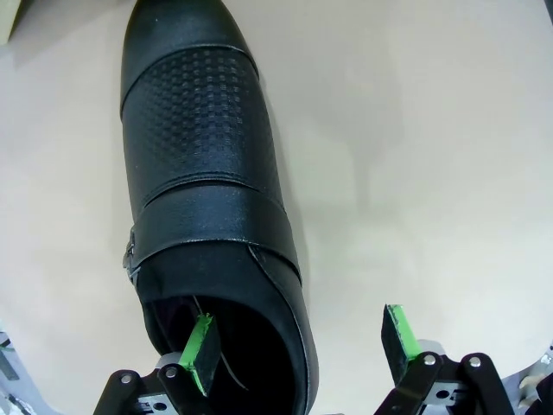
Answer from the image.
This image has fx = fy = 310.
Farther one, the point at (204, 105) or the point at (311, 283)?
The point at (311, 283)
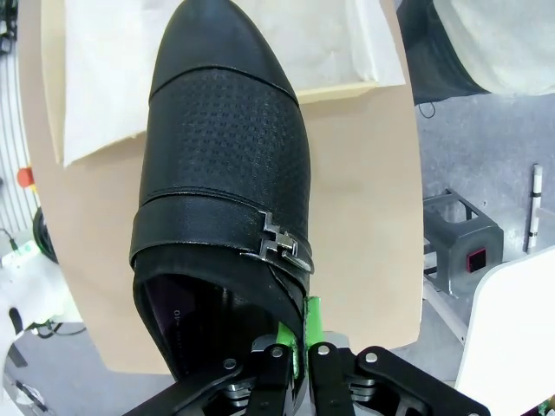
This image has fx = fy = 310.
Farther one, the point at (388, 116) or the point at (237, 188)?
The point at (388, 116)
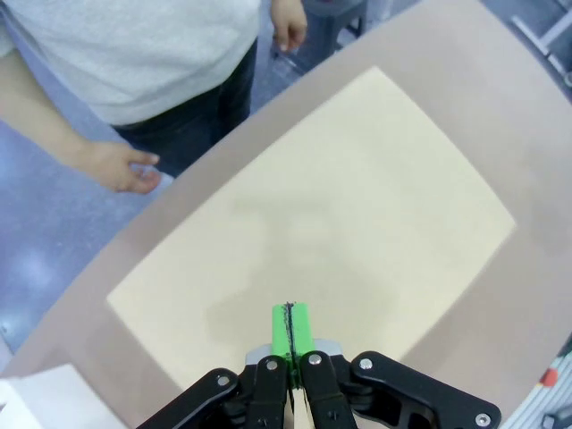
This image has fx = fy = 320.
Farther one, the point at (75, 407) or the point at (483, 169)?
The point at (483, 169)
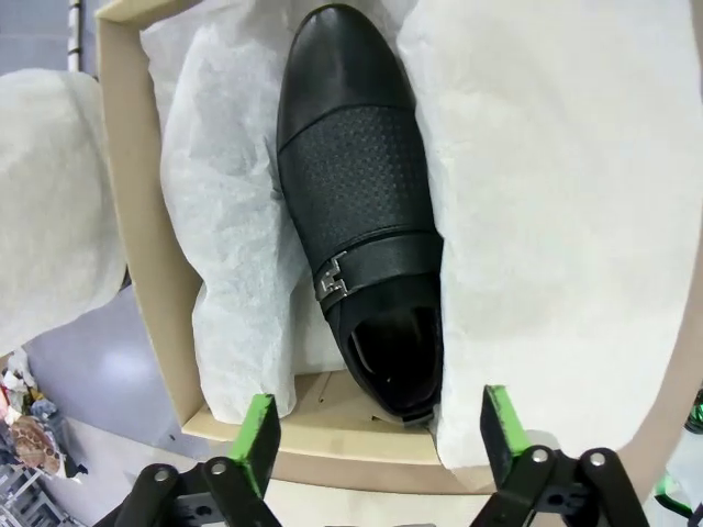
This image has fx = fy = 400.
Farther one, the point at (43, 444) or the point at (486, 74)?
The point at (43, 444)
